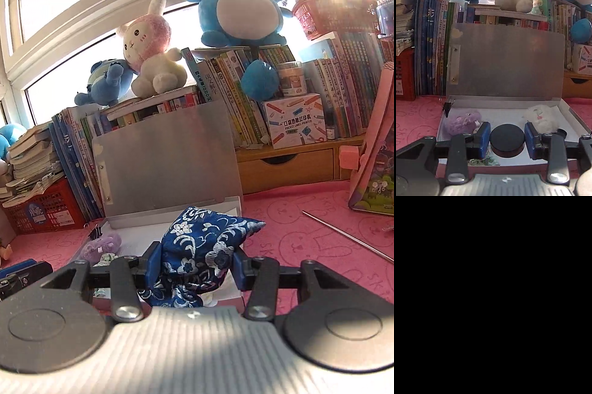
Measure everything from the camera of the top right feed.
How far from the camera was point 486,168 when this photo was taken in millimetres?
228

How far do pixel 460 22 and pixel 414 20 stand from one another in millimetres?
122

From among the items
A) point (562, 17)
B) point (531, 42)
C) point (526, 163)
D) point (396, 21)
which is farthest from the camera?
point (562, 17)

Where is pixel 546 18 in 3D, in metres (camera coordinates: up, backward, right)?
(0.222, -0.429, 0.144)

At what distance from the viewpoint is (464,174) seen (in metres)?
0.07

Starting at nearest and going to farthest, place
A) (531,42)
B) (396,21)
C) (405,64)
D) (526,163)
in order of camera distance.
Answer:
(526,163), (396,21), (405,64), (531,42)

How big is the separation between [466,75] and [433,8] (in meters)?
0.19

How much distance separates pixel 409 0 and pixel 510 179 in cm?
45.2

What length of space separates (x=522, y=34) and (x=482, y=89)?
0.600 ft

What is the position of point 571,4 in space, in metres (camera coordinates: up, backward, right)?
(0.304, -0.462, 0.249)

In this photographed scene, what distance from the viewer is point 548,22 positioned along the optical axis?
16.98 inches

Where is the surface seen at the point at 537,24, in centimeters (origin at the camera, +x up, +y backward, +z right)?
(20.8, -44.5, 12.1)

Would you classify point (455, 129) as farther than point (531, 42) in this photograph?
No

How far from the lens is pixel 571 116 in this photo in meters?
0.39

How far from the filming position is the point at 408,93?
0.43m

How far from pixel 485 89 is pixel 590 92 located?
13.93 inches

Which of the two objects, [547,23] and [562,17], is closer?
[547,23]

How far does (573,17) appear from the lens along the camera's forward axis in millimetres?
476

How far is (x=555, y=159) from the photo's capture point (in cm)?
7.5

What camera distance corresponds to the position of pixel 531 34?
43.4cm

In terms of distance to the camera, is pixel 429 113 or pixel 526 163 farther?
pixel 429 113

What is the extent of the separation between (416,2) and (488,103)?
0.33 meters

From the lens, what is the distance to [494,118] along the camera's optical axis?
1.308 feet
